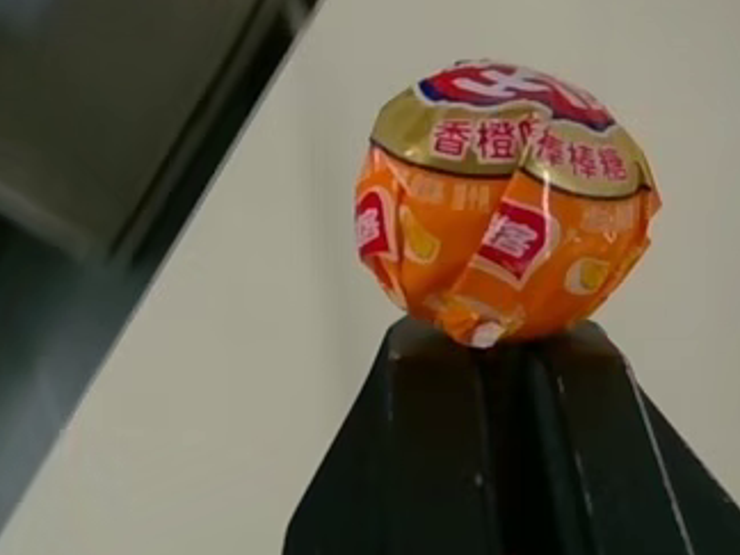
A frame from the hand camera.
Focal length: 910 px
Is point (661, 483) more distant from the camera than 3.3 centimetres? Yes.
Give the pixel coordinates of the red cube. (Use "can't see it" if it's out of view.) can't see it
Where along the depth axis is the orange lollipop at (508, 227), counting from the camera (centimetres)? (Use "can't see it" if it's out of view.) It's roughly 7.5 centimetres from the lens.
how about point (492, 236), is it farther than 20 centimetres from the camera No.
